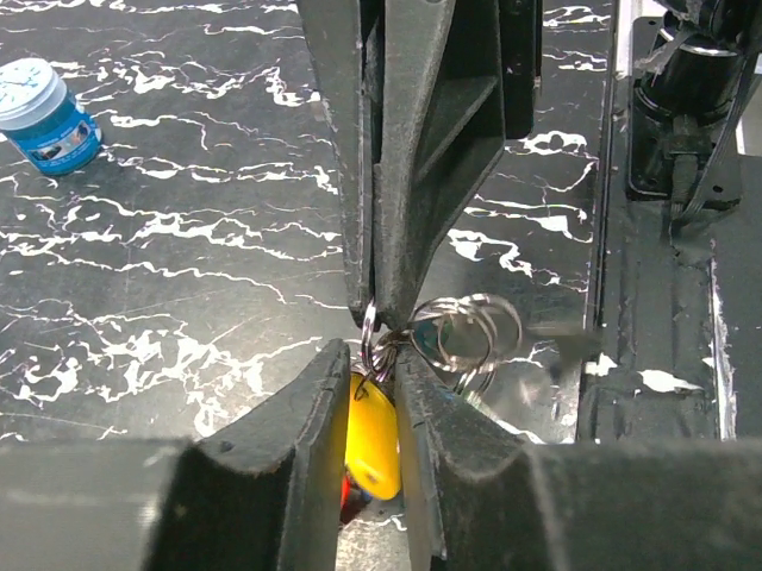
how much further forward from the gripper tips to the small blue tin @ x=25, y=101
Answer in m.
0.279 meters.
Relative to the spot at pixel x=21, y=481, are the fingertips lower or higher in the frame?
Higher.
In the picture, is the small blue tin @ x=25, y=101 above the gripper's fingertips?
Yes.
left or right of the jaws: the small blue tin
Left.
